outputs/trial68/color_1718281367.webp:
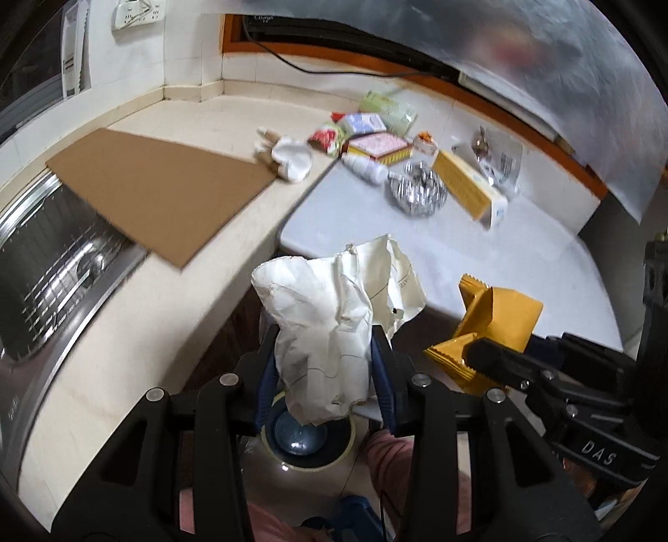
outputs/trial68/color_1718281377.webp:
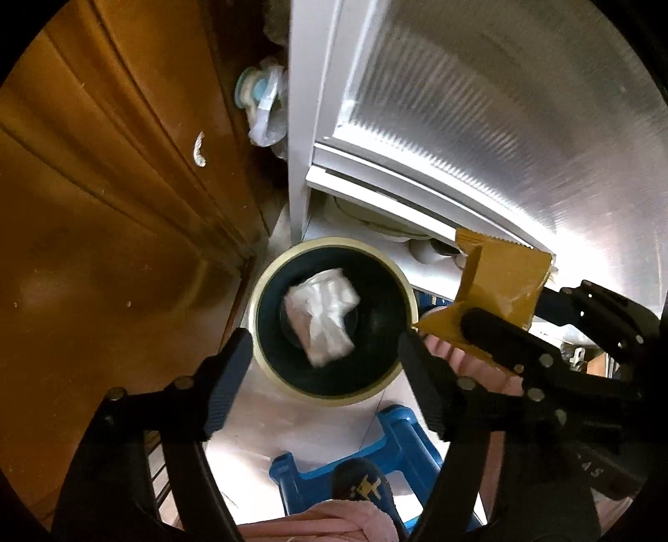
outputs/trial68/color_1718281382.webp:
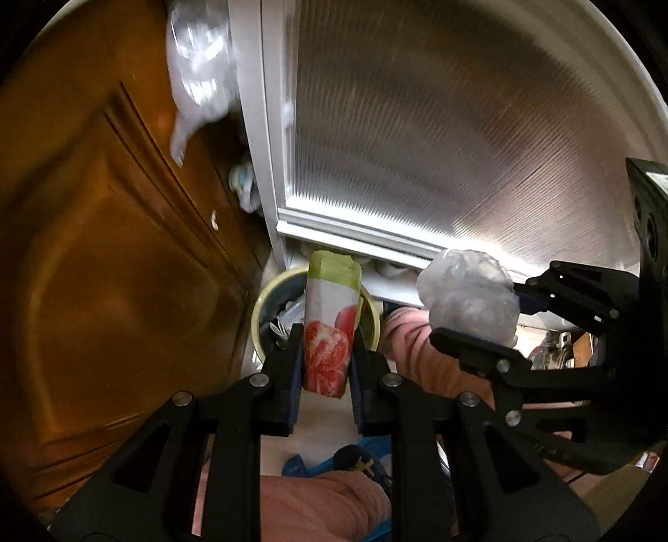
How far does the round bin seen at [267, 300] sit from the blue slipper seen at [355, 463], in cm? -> Approx. 39.2 cm
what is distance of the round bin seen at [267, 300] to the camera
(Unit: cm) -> Approx. 49.8 cm
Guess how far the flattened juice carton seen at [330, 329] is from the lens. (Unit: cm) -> Approx. 9.7 cm
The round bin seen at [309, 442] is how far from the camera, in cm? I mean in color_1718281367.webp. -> Approx. 68.3 cm
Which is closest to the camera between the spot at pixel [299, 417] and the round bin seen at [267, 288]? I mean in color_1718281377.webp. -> The round bin seen at [267, 288]
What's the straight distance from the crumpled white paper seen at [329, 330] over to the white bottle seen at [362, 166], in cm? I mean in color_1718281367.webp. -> Approx. 25.6 cm
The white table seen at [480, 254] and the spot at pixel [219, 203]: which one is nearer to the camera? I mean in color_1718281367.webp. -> The spot at pixel [219, 203]
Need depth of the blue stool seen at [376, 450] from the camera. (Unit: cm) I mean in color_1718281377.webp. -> Approx. 43.5 cm
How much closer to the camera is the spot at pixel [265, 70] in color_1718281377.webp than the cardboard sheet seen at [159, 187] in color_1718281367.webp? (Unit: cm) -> 9.2 cm
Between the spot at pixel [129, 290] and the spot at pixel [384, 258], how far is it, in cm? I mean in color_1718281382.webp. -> Approx. 28.5 cm
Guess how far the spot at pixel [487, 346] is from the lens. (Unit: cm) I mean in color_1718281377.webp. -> Approx. 9.5 cm
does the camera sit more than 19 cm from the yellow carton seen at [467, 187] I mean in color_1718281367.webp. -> Yep
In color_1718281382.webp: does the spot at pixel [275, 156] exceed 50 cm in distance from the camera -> Nope
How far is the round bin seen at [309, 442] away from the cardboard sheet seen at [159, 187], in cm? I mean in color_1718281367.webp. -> Approx. 81.0 cm
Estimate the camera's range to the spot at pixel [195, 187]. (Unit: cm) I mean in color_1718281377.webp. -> Approx. 15.5 cm
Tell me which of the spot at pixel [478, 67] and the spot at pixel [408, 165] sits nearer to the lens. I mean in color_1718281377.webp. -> The spot at pixel [478, 67]
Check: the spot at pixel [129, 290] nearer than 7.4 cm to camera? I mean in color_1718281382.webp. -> Nope
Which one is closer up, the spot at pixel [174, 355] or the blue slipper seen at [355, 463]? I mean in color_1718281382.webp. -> The spot at pixel [174, 355]
